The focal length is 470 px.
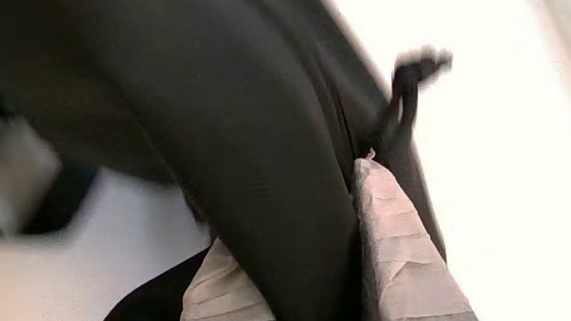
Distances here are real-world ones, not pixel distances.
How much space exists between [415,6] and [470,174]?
0.893 ft

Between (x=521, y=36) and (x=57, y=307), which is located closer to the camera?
(x=57, y=307)

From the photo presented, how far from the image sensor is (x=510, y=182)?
1.759ft

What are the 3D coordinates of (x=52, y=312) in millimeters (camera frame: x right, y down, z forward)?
(-163, 106, 316)

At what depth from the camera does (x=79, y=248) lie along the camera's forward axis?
13.50 inches

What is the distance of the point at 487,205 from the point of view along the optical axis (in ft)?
1.66

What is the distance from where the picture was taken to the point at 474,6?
0.72 meters

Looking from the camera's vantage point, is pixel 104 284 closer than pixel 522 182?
Yes

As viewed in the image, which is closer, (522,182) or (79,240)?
(79,240)

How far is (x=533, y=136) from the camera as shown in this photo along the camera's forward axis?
0.60 m

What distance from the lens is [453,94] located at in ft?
1.93

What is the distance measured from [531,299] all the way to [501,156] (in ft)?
0.56

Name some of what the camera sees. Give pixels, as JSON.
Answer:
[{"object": "floppy black bag", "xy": [213, 103]}]

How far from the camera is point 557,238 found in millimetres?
516

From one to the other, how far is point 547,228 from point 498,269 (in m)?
0.10

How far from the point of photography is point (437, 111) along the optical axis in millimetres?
563

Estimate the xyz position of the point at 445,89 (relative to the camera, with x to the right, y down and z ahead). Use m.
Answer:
(0.195, -0.086, 0.587)

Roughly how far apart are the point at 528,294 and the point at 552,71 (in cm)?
37.6
